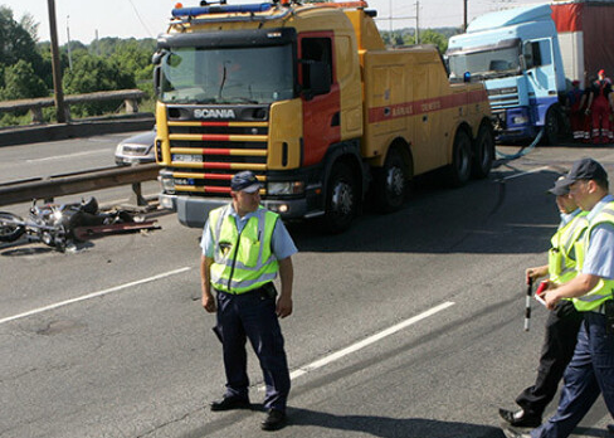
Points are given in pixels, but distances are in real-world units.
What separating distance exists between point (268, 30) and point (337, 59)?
4.04ft

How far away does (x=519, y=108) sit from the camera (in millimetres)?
21994

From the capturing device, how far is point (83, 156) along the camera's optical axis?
74.0 ft

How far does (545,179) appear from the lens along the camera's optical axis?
647 inches

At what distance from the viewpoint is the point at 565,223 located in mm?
4994

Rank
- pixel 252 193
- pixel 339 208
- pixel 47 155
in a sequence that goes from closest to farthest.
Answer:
pixel 252 193 < pixel 339 208 < pixel 47 155

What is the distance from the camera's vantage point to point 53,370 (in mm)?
6919

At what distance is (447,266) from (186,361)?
13.2 ft

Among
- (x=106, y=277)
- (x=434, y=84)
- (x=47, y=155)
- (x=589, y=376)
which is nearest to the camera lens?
(x=589, y=376)

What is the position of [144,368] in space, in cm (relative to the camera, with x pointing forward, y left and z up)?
(688, 128, -117)

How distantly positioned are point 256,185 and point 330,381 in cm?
170

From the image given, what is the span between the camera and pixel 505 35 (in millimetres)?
21768

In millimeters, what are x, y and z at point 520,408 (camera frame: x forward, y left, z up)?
(5826, -1445, -1284)

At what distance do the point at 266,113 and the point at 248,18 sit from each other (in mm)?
1311

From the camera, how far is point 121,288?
9423 mm

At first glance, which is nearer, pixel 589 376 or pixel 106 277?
pixel 589 376

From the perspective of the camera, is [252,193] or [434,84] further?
[434,84]

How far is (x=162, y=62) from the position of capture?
11.6 metres

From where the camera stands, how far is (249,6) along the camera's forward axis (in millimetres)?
11107

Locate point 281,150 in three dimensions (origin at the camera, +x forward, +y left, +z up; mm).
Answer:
(10738, 316, 843)

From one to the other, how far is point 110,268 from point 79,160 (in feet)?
38.9

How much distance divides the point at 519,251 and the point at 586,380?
610cm

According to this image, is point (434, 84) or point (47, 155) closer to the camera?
point (434, 84)
